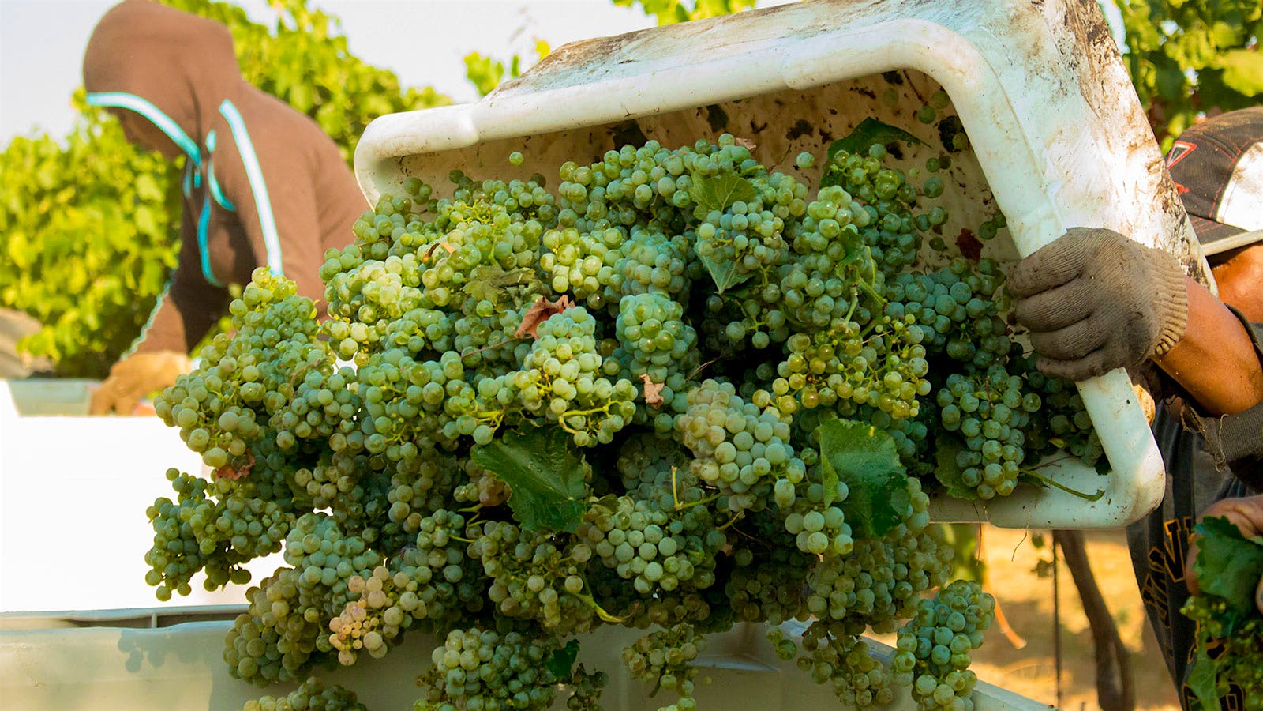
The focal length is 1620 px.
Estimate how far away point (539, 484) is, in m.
1.397
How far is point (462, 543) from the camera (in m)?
1.472
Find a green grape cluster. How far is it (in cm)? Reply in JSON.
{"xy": [252, 378], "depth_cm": 148.4}
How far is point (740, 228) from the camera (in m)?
1.379
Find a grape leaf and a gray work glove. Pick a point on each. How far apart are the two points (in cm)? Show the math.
Grape leaf: at (864, 475), depth: about 138.1 cm
Gray work glove: at (1099, 302), depth: about 137.8 cm
Offset in the image plane: about 24.8 cm
Depth offset = 138.1 - 137.8 = 0.3 cm
Straight-line distance = sqrt(offset in the image plane^2 + depth offset^2) = sqrt(24.8^2 + 0.3^2) = 24.8 cm
